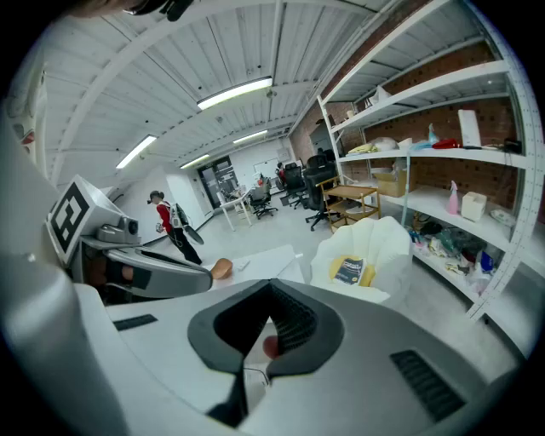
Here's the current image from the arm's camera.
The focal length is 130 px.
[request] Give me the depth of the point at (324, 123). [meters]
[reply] 1.827 meters
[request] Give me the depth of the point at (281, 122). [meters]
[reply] 3.942 meters
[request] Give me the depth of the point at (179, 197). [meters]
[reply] 4.027 meters
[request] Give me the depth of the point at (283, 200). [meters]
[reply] 3.904 meters
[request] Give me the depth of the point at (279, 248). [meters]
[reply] 1.158 meters
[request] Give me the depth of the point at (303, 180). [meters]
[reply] 3.465 meters
